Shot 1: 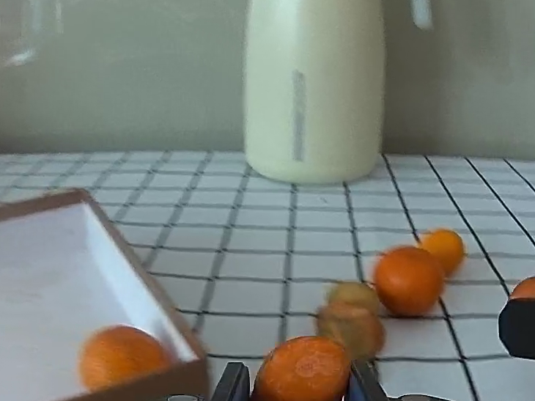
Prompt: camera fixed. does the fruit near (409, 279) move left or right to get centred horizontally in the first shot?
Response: left

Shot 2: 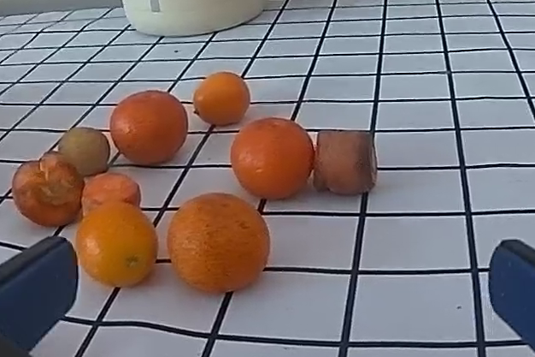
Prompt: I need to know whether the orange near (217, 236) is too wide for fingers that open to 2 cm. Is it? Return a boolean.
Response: true

